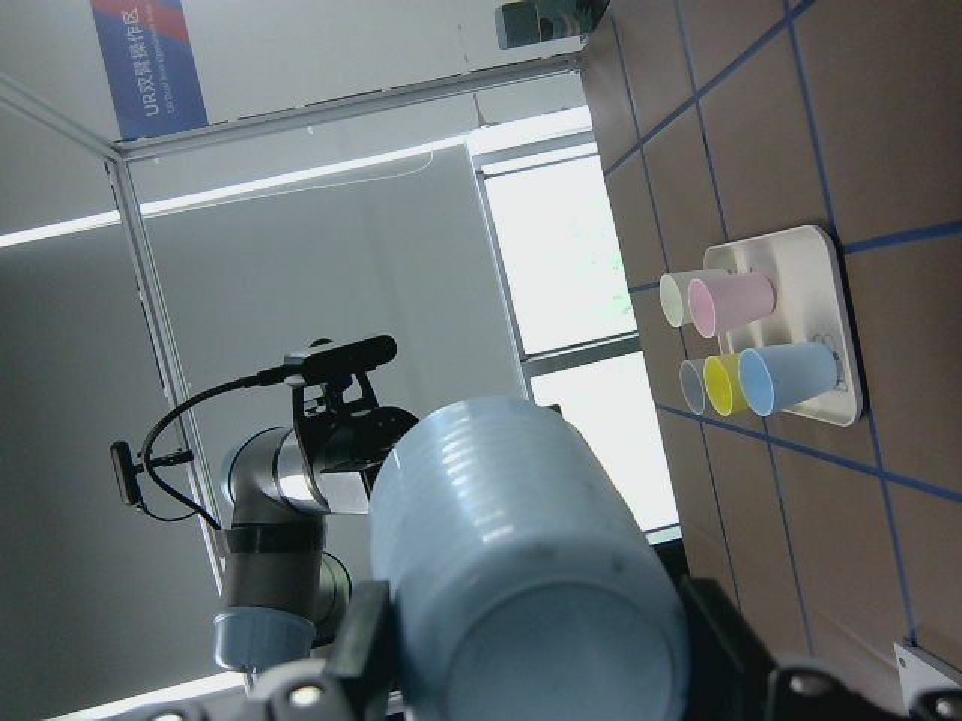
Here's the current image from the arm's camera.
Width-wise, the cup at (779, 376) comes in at 64 millimetres.
